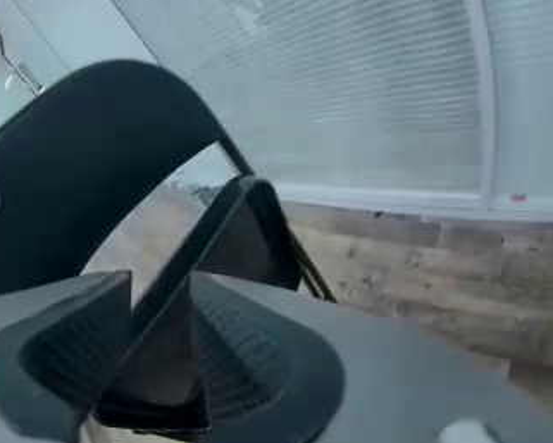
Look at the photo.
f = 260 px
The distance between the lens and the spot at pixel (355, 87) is 77.5 cm.
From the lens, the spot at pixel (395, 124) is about 84.2 cm away.
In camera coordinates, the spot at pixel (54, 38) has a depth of 105.5 cm.
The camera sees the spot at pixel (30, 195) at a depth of 18.6 cm.
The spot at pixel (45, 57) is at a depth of 131.8 cm.
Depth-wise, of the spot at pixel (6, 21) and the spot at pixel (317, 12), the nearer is the spot at pixel (317, 12).
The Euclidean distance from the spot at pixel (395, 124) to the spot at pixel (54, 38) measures 213.6 cm.
